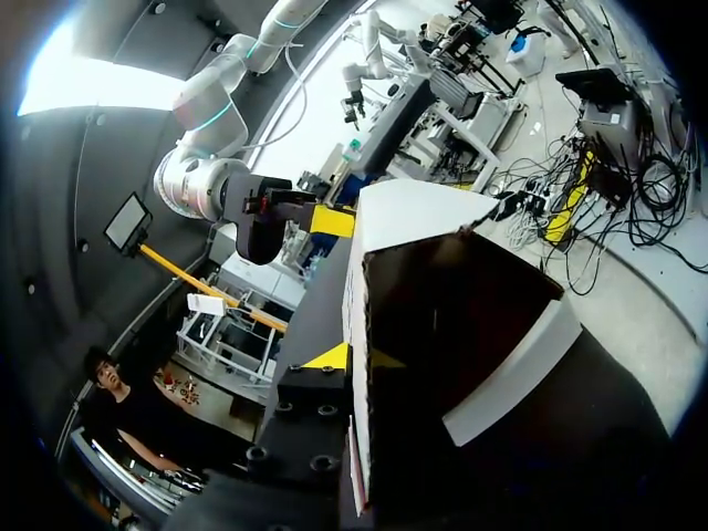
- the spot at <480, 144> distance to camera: 1.23 meters
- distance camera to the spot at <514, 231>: 0.99 meters
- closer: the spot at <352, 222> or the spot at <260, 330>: the spot at <352, 222>
